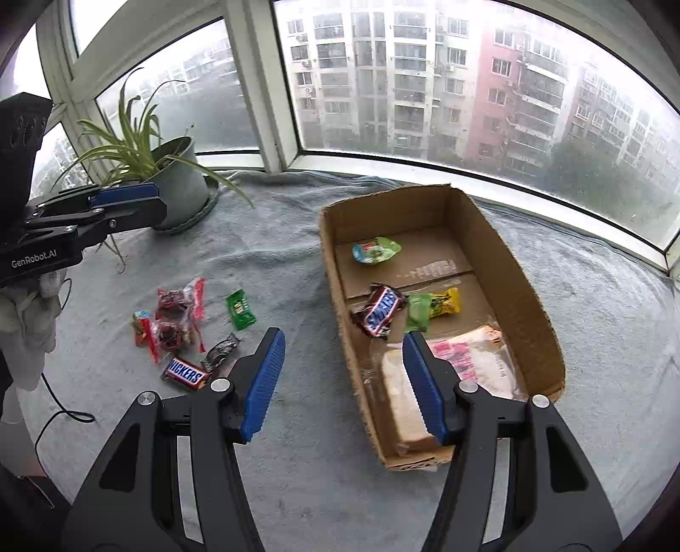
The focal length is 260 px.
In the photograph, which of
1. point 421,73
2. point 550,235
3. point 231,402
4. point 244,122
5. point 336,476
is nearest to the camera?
point 231,402

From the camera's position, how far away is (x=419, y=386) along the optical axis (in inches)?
3.51

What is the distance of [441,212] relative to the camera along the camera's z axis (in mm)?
308

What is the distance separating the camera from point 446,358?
0.612 feet

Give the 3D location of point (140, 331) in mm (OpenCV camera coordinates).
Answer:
(-254, 79, 253)

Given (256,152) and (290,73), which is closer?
(290,73)

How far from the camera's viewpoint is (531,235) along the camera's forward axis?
306 millimetres

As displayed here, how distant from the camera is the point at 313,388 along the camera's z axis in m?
0.223

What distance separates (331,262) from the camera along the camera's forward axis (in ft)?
0.794

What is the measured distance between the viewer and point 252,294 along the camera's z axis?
0.289 meters

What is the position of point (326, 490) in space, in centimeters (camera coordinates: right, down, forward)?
(-1.3, 19.0, 16.4)

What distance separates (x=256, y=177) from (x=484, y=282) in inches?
15.18

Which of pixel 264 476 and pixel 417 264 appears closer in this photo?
pixel 264 476

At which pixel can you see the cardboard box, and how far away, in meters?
[526,293], 0.196 meters

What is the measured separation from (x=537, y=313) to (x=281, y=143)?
41.5 cm

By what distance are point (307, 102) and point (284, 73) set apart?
6.2 cm

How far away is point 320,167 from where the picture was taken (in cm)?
40.7

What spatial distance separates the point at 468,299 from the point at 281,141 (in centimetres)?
35.6
